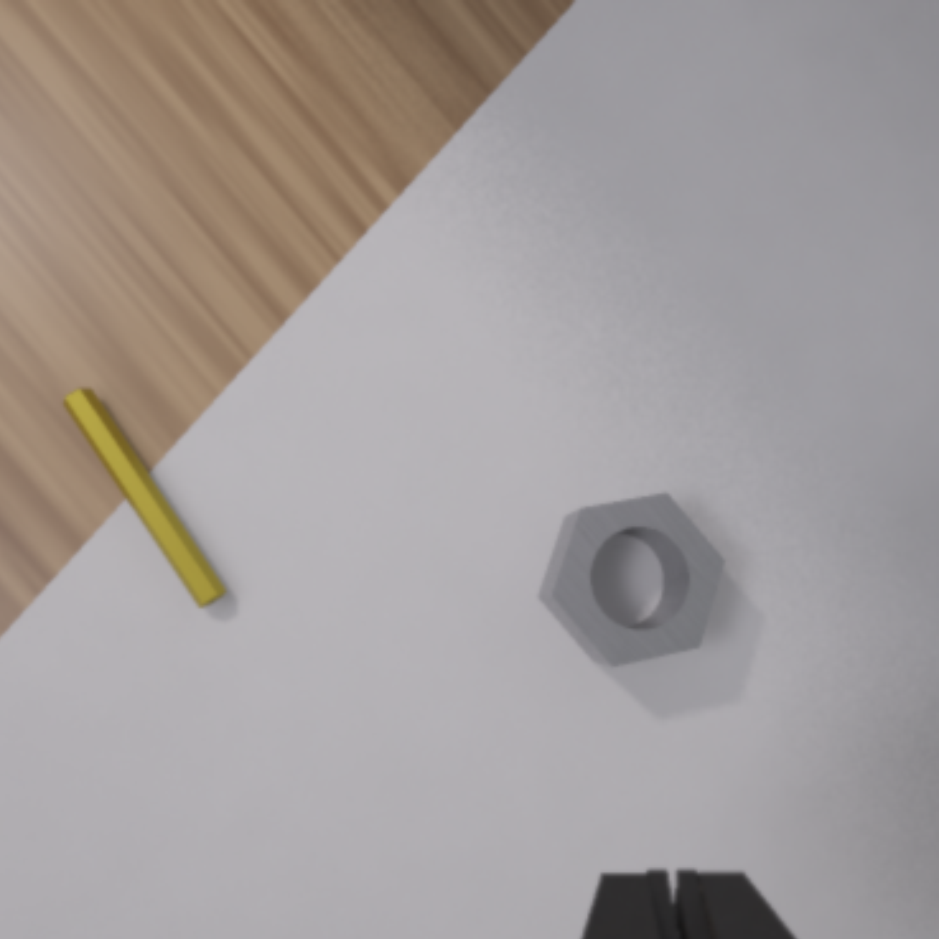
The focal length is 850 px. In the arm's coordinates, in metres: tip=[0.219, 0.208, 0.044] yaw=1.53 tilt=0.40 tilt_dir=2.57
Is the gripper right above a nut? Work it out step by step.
Nut: pixel (678, 568)
Spot straight below the gripper: (514, 743)
Gap right in the image ~ 0.039 m
Gap up in the image ~ 0.044 m
Image right, in the arm's axes = (cos(yaw), sin(yaw)) = (cos(1.53), sin(1.53)) = (0.041, 0.999)
Image up, in the arm's axes = (-sin(yaw), cos(yaw)) = (-0.999, 0.041)
Move = gap right * image right + gap up * image up = 0.039 * (0.041, 0.999) + 0.044 * (-0.999, 0.041) = (-0.042, 0.041) m
New position = tip + move = (0.219, 0.208) + (-0.042, 0.041) = (0.177, 0.249) m
Distance to move = sqrt((-0.042)**2 + 0.041**2) = 0.059 m
Lined up (within 0.02 m)? 0.059 >= 0.02, so no
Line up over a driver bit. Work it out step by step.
Driver bit: pixel (143, 497)
Spot straight below the gripper: (514, 743)
Gap right in the image ~ -0.089 m
Gap up in the image ~ 0.060 m
Image right, in the arm's axes = (cos(yaw), sin(yaw)) = (cos(1.53), sin(1.53)) = (0.041, 0.999)
Image up, in the arm's axes = (-sin(yaw), cos(yaw)) = (-0.999, 0.041)
Move = gap right * image right + gap up * image up = -0.089 * (0.041, 0.999) + 0.060 * (-0.999, 0.041) = (-0.064, -0.086) m
New position = tip + move = (0.219, 0.208) + (-0.064, -0.086) = (0.155, 0.122) m
Distance to move = sqrt((-0.064)**2 + (-0.086)**2) = 0.107 m
Lined up before the move (within 0.02 m)? 0.107 >= 0.02, so no
